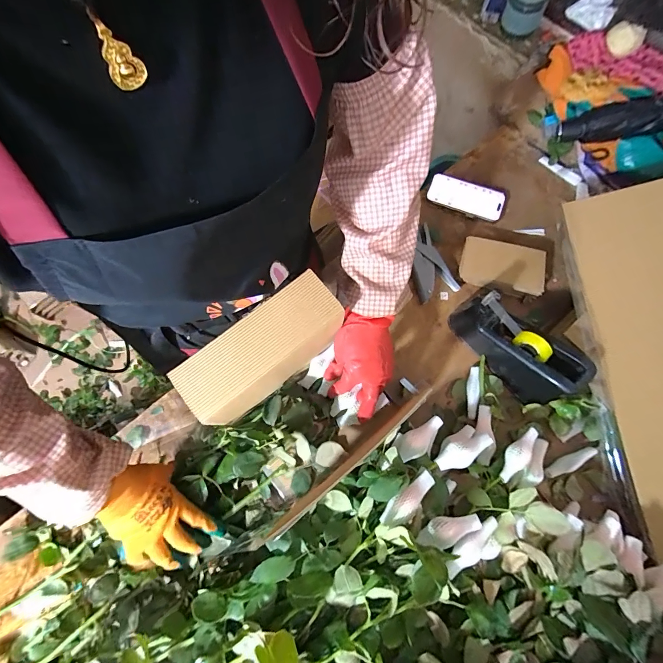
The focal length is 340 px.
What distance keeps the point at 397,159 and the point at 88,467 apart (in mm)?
474

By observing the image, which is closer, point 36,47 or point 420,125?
point 36,47

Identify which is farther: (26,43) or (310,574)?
(310,574)

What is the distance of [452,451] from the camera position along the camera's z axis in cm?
44.8

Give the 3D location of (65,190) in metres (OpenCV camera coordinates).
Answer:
(-0.139, -0.074, 0.178)

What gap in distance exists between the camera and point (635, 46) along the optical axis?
0.603 meters

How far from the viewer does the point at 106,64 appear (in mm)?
162

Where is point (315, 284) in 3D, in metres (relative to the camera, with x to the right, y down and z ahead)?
(-0.020, -0.058, 0.419)

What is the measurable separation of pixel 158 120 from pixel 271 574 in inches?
16.95

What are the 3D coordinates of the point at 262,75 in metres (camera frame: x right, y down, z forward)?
(-0.042, -0.154, 0.204)

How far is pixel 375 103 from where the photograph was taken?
0.320 meters

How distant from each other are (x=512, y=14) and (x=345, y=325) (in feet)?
2.585

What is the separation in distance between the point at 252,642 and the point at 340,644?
0.094 metres

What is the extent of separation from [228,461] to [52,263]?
36.4cm

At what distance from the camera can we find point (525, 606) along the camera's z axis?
406mm

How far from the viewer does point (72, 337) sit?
1445 mm

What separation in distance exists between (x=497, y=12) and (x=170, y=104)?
89.4 centimetres

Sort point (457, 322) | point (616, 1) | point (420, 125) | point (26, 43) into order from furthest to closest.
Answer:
point (616, 1) > point (457, 322) > point (420, 125) > point (26, 43)

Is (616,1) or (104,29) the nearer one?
(104,29)

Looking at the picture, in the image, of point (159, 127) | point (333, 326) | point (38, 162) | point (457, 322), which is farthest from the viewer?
point (457, 322)

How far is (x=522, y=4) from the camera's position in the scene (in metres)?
0.693

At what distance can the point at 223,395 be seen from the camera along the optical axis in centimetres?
38.7

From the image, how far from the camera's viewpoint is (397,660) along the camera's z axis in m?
0.384
